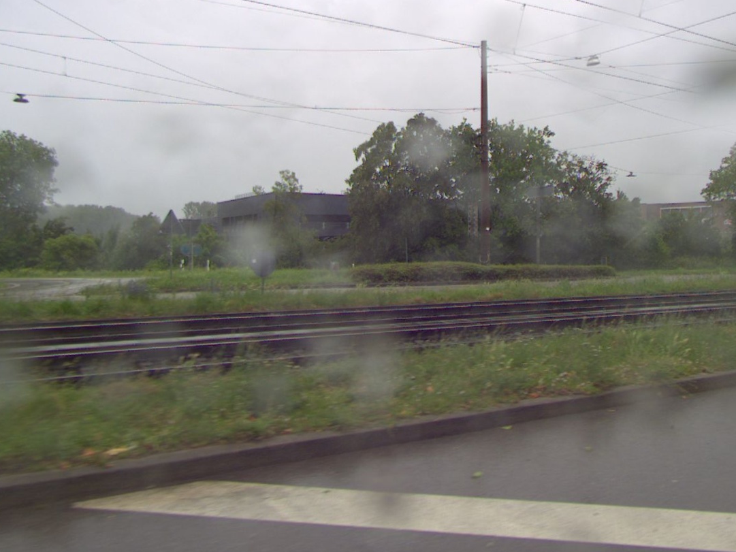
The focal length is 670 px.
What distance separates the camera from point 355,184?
163 feet

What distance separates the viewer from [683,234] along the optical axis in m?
60.7

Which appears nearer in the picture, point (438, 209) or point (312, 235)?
point (438, 209)

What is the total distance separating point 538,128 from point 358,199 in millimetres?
17139

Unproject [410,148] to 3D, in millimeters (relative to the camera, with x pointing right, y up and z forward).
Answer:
(3149, 9032, 48739)

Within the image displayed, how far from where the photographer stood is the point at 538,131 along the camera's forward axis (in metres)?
55.3

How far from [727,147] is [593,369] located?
2502 inches

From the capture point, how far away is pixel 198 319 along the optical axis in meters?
11.9

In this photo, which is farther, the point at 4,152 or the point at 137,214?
the point at 4,152

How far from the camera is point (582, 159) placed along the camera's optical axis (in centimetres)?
5314

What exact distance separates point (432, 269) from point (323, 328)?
20.4 m

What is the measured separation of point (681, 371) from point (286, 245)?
1844 inches

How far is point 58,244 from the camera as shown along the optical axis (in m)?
69.5

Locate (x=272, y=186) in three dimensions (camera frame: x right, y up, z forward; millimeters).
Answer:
(-8398, 7580, 58765)

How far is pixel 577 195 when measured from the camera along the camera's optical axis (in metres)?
53.9

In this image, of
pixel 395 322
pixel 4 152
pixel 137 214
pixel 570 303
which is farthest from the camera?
pixel 4 152

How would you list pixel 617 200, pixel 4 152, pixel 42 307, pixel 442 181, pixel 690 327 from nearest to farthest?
1. pixel 690 327
2. pixel 42 307
3. pixel 442 181
4. pixel 617 200
5. pixel 4 152

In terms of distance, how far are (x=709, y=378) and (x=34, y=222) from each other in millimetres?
82068

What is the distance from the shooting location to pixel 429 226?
50.8 meters

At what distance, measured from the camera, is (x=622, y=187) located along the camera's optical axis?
54.1 meters

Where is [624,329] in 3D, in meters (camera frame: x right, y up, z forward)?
(3.25, -0.64, 8.42)

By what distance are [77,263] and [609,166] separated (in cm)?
4850

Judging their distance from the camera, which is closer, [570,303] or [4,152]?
[570,303]
